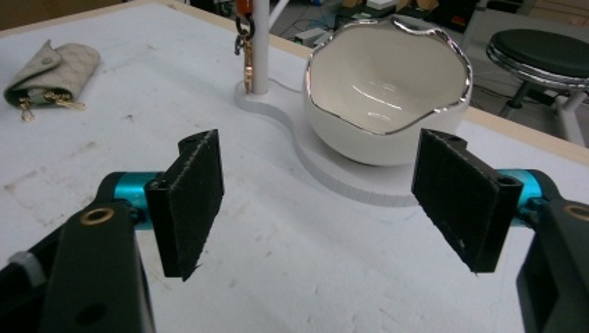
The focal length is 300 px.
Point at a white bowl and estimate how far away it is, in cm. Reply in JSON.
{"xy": [386, 86], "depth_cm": 30.3}
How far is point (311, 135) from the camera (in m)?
0.294
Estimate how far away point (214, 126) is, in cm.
31.7
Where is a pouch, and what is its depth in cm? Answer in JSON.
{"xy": [47, 83], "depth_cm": 31.4}
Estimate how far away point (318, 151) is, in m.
0.279
